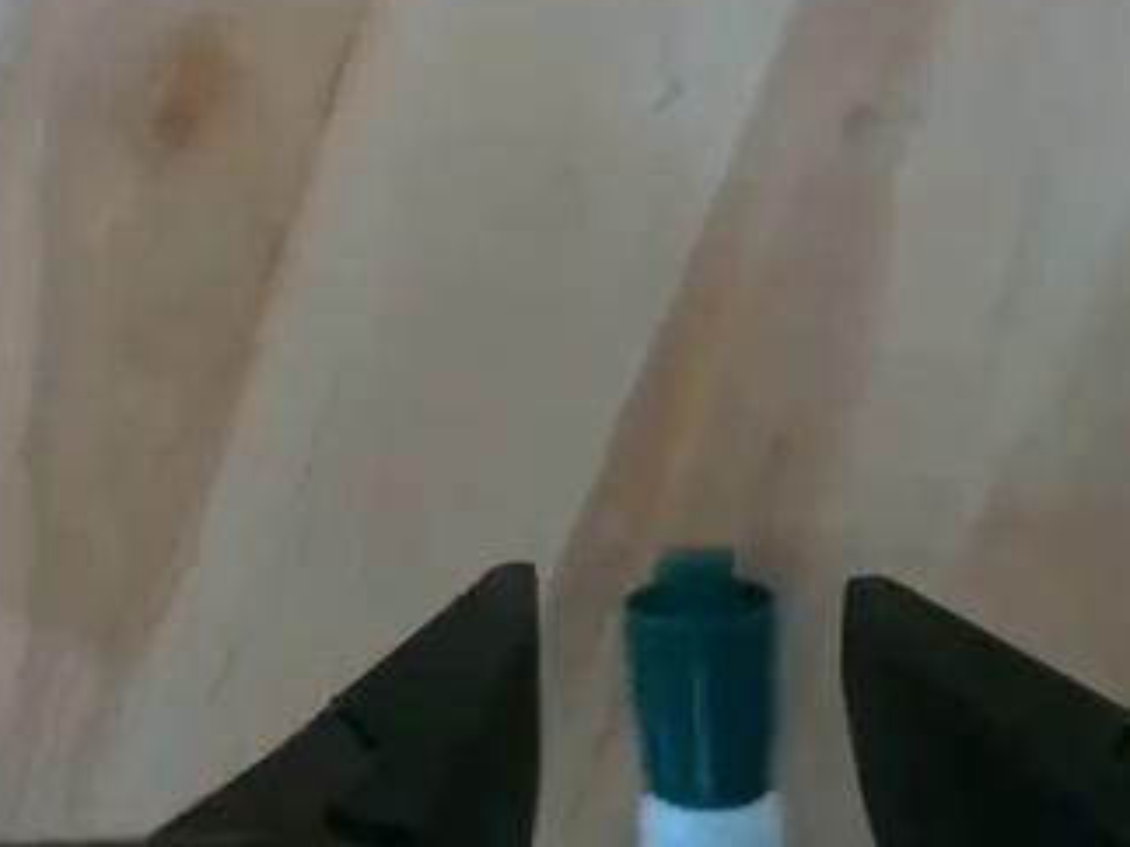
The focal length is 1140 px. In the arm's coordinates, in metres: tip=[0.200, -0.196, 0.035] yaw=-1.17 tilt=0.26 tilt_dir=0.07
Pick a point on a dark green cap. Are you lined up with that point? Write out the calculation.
Dark green cap: pixel (694, 799)
Going straight down, the gripper lands at: (680, 579)
Error right in the image ~ 0.000 m
Error up in the image ~ -0.023 m
Image right, in the arm's axes = (cos(yaw), sin(yaw)) = (cos(-1.17), sin(-1.17)) = (0.390, -0.921)
Image up, in the arm's axes = (-sin(yaw), cos(yaw)) = (0.921, 0.390)
Move = error right * image right + error up * image up = 0.000 * (0.390, -0.921) + (-0.023) * (0.921, 0.390) = (-0.021, -0.009) m
Target = tip + move = (0.200, -0.196) + (-0.021, -0.009) = (0.179, -0.205) m
Length of the move = sqrt((-0.021)**2 + (-0.009)**2) = 0.023 m
Lined up (within 0.02 m)? 0.023 >= 0.02, so no
